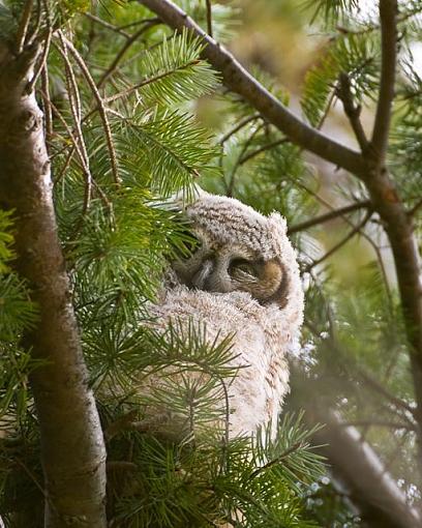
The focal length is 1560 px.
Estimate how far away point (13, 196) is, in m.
0.984
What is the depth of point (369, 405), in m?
1.524
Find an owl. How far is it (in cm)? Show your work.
Pixel: (240, 300)
Endpoints: (219, 197), (273, 429)
Span in pixels = sqrt((273 - 219)^2 + (429 - 197)^2) = 238 px
Physical span: about 21.0 cm
Depth = focal length * physical span / span in pixels = 1560 * 21.0 / 238 = 137.6 cm
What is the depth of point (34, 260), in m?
0.996
